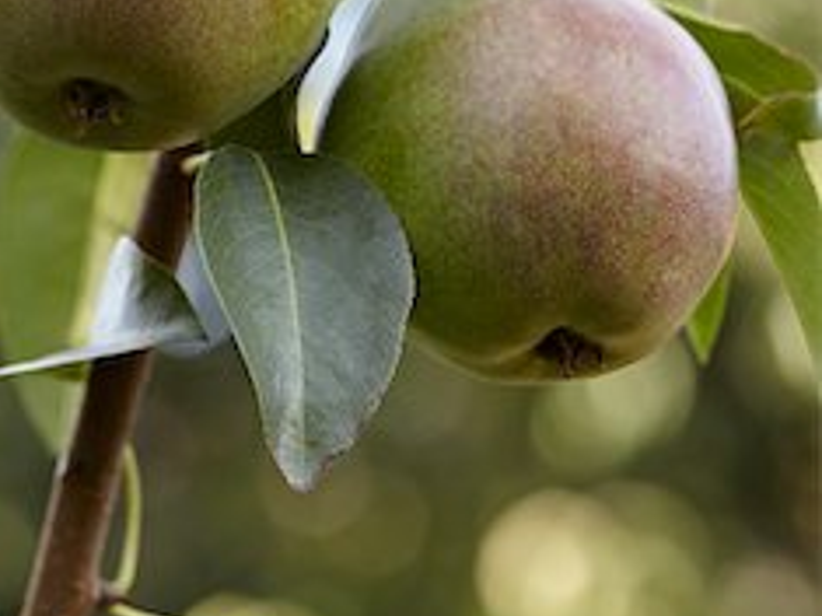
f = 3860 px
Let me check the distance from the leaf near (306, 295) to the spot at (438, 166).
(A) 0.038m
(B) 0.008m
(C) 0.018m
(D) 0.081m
(A)
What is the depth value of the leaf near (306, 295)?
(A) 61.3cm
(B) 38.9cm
(A)
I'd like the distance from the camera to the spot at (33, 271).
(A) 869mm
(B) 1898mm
(A)
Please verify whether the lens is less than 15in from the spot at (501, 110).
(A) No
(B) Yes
(A)
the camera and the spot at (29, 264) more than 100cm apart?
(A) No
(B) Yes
(A)
